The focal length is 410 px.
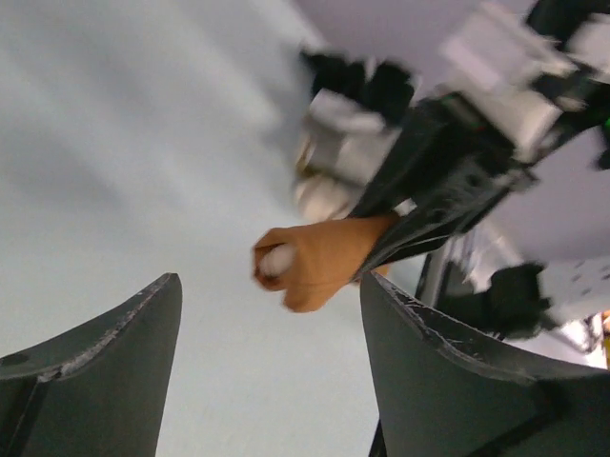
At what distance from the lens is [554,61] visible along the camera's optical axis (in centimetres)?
17.3

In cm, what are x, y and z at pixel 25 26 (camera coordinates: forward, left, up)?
(35.1, 25.3, 18.4)

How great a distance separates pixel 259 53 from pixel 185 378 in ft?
1.40

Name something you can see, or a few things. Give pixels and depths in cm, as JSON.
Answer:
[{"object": "roll", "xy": [316, 262], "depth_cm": 23.6}]

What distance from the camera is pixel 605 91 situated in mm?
268

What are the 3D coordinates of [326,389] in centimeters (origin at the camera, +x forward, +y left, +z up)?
(43.9, -2.2, -17.2)

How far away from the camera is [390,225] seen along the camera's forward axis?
0.926 feet

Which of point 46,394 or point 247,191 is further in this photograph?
point 247,191

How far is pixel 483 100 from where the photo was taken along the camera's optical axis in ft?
0.76

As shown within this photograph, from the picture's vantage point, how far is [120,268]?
33.7cm

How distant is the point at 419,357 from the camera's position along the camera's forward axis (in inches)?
3.58

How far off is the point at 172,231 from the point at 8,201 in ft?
0.44

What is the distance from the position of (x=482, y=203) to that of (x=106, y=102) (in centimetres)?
33.9

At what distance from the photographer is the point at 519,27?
6.97 inches

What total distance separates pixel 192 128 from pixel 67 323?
9.30 inches

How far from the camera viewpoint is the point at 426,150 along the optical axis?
25.4cm

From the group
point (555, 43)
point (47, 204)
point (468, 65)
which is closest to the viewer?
point (468, 65)

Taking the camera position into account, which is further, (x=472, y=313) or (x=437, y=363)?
(x=472, y=313)
